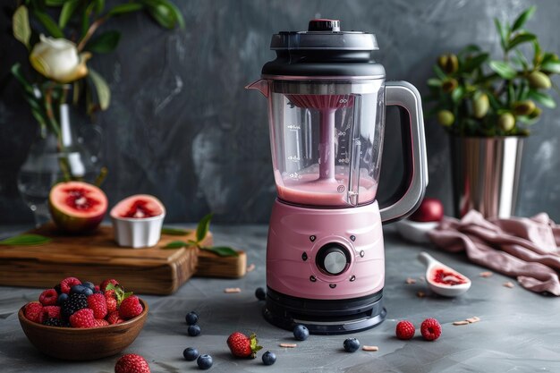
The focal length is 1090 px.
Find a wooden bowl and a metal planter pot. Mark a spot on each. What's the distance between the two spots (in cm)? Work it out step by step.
Wooden bowl: at (83, 337), depth: about 129.7 cm
Metal planter pot: at (486, 174), depth: about 186.7 cm
Offset across the image: about 62.2 cm
Depth offset = 186.7 - 129.7 = 57.0 cm
Distance = sqrt(offset across the image^2 + depth offset^2) = sqrt(62.2^2 + 57.0^2) = 84.4 cm
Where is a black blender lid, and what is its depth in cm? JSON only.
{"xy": [324, 38], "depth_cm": 135.3}
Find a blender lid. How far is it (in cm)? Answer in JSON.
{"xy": [323, 54], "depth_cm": 136.7}
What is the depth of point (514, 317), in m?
1.48
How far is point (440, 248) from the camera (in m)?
1.82
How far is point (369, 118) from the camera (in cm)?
144.9
